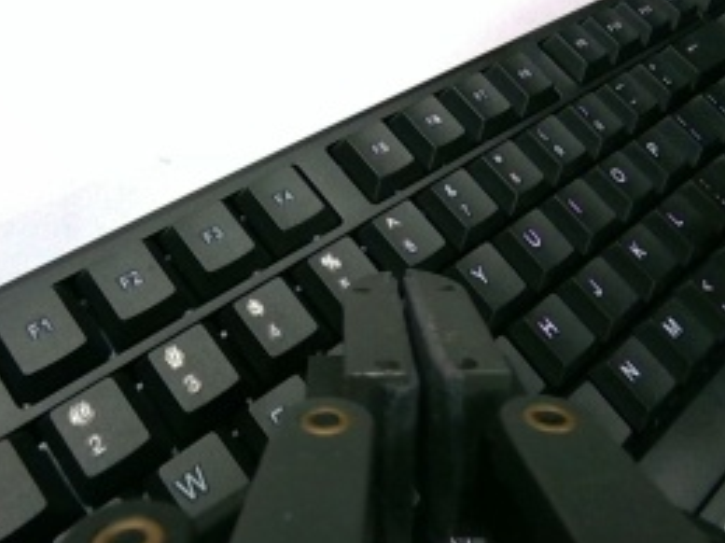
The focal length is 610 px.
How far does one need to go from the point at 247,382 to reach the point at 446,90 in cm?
9.7

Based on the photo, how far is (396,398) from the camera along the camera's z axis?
0.077 metres

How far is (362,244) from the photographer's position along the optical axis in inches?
5.54

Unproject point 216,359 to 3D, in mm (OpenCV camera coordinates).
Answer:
(-28, 17, 115)

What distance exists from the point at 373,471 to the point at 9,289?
8.5 centimetres

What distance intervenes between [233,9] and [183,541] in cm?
17.9

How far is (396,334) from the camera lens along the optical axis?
0.283ft

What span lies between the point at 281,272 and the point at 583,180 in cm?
8.6

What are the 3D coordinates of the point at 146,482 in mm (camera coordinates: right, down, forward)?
(-37, 37, 103)

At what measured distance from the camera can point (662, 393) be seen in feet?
0.450

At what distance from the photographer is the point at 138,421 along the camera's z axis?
107mm

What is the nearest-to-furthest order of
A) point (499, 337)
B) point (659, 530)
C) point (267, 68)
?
point (659, 530) < point (499, 337) < point (267, 68)

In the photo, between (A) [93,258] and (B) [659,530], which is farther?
(A) [93,258]

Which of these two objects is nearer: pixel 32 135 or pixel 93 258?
pixel 93 258

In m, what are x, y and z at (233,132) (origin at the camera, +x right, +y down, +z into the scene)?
(-0.036, -0.039, 0.171)

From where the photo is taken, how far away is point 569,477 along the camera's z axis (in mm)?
60

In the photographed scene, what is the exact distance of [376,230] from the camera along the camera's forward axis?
13.8 centimetres

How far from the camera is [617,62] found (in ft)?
0.638

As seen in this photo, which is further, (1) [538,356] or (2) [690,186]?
(2) [690,186]

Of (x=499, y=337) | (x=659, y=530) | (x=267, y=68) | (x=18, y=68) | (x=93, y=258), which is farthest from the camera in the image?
(x=267, y=68)

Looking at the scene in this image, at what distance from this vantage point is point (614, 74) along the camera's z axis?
7.61 inches

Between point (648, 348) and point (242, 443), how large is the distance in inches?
3.73
